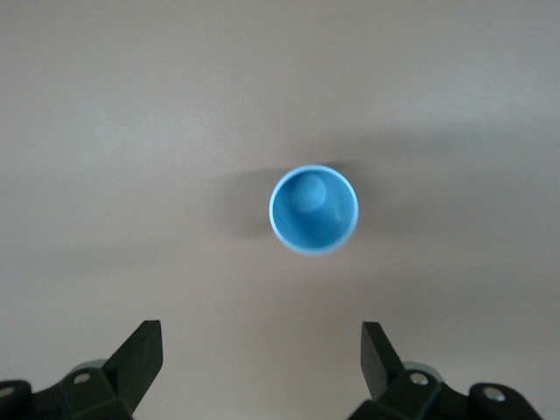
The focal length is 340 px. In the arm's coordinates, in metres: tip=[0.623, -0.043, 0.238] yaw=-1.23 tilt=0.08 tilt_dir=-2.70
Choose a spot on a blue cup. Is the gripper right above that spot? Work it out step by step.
Blue cup: at (313, 210)
Spot straight below the gripper: (272, 232)
Offset right in the image ≈ 0.049 m
Offset up in the image ≈ 0.026 m
Image right, in the arm's axes = (cos(yaw), sin(yaw)) = (cos(-1.23), sin(-1.23)) = (0.334, -0.942)
Image up, in the arm's axes = (-sin(yaw), cos(yaw)) = (0.942, 0.334)
Move = offset right * image right + offset up * image up = 0.049 * (0.334, -0.942) + 0.026 * (0.942, 0.334) = (0.041, -0.037) m
Goal = tip + move = (0.623, -0.043) + (0.041, -0.037) = (0.664, -0.080) m
Distance to move = sqrt(0.041^2 + (-0.037)^2) = 0.055 m
Lined up (within 0.02 m)? 0.055 >= 0.02, so no
